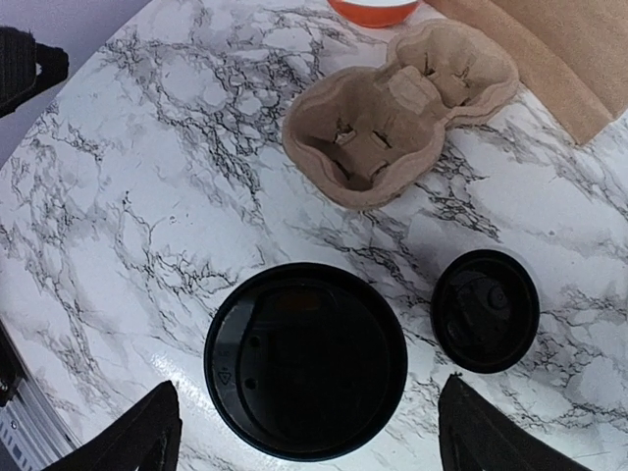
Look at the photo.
In this image, the depth of the surface at (571, 119) is roughly 25.1cm.
Of the surface at (315, 44) and the surface at (402, 62), the one with the larger depth is the surface at (315, 44).
In the real scene, the surface at (252, 234) and the surface at (315, 44) are separated by 21.4cm, point to point.
The Euclidean distance from the surface at (483, 189) to the surface at (531, 28) measures 16.9cm.
The surface at (505, 77) appears at a camera distance of 23.5cm.
